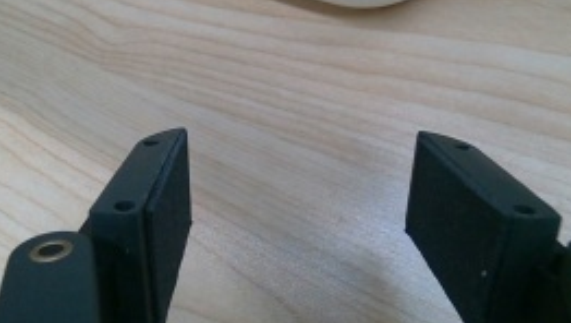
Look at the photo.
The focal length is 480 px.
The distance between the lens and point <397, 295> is 12.0 cm.
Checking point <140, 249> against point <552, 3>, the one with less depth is point <140, 249>.
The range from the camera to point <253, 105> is 14.8 cm.
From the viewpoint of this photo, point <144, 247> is 7.0 cm away.
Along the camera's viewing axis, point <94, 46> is 16.1 cm out.
